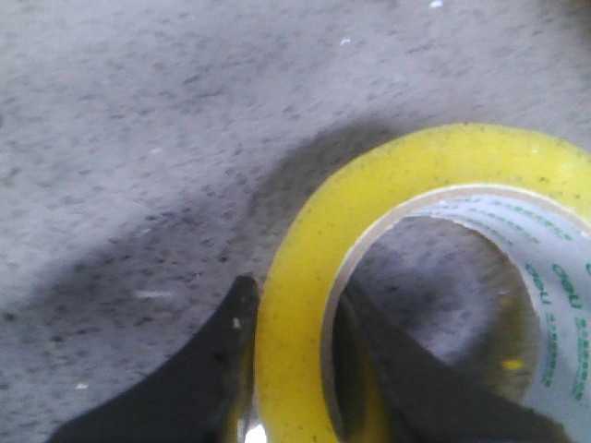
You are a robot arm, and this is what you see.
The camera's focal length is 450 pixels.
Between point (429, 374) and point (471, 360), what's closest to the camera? Looks like point (429, 374).
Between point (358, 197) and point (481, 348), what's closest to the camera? Looks like point (358, 197).
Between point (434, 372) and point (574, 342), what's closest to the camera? Looks like point (434, 372).
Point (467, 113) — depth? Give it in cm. Depth: 17.3 centimeters.
